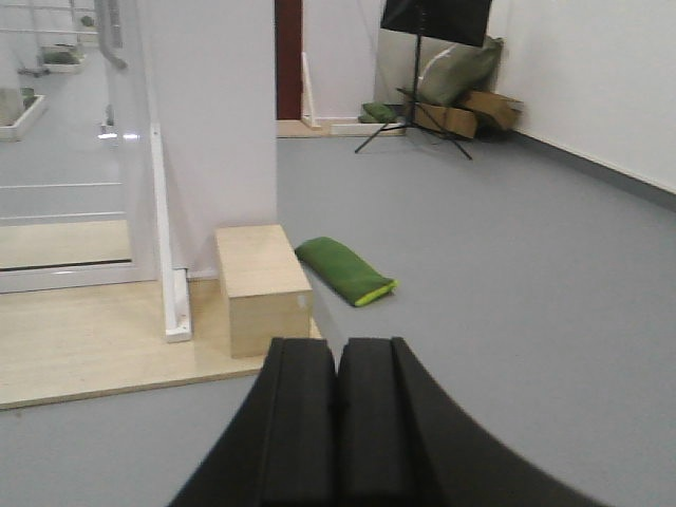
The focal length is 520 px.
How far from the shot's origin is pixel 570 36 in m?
3.557

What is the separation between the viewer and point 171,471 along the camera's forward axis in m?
1.180

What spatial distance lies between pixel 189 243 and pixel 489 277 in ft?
3.827

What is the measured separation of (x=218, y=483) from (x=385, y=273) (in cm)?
203.2

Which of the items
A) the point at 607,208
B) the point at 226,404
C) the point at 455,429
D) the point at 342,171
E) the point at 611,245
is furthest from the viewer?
the point at 342,171

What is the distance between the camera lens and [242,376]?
1.485 m

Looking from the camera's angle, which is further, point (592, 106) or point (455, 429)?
point (592, 106)

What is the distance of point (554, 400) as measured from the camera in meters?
1.446

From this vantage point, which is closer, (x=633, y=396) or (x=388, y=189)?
(x=633, y=396)

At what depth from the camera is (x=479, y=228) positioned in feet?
8.416

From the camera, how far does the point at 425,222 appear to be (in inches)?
102.83

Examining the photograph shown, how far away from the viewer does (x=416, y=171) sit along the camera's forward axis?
3384 mm

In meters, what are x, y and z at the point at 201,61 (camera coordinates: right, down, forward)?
(-0.423, -0.550, 1.654)

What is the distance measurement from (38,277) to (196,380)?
2.477ft

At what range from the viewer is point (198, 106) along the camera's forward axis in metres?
1.704

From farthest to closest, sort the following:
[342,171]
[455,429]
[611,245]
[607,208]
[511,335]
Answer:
[342,171]
[607,208]
[611,245]
[511,335]
[455,429]

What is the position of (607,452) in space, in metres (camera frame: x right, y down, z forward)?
(0.649, 0.516, 1.266)

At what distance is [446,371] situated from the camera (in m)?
1.551

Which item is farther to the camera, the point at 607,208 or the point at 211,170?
the point at 607,208

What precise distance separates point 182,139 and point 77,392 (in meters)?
0.822

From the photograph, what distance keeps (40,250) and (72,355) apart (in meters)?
0.466

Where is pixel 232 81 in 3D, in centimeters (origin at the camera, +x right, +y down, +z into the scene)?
(-33.4, -50.4, 170.6)

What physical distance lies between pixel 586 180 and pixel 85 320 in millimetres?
2976
